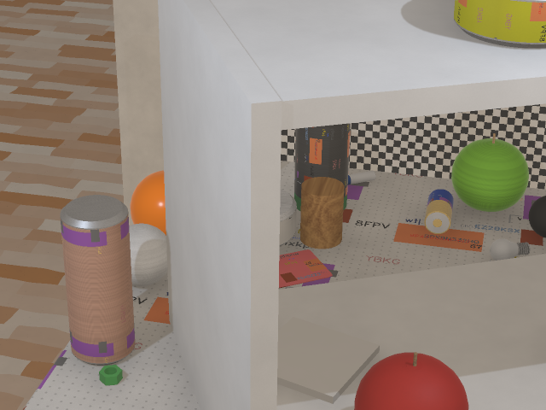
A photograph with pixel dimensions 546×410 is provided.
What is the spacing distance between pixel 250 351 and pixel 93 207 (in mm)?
266

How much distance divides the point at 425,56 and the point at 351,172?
1.947 ft

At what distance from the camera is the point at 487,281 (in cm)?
104.3

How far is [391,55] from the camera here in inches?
27.08

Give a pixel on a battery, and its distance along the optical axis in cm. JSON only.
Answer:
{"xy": [438, 211], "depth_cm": 114.3}

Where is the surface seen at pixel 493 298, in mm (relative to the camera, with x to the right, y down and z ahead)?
(193, 82, 1018)

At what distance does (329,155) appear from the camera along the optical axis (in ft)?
3.79

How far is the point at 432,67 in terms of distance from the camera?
67.2 cm

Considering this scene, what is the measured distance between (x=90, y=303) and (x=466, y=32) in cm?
37.8

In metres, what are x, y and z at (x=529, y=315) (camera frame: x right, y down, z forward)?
(0.220, 0.095, 0.994)

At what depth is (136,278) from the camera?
3.398 ft

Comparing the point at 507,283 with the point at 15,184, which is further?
the point at 15,184

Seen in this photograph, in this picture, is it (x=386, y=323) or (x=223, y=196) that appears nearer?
(x=223, y=196)

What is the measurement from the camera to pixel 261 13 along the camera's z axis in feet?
2.48

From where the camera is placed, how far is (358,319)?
98.7 cm

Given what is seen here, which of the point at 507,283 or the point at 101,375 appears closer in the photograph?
the point at 101,375

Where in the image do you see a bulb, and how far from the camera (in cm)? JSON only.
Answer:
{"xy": [508, 249], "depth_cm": 109.3}

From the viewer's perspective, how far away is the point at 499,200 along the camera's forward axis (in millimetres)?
1164

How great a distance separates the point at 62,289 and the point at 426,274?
1.72 metres
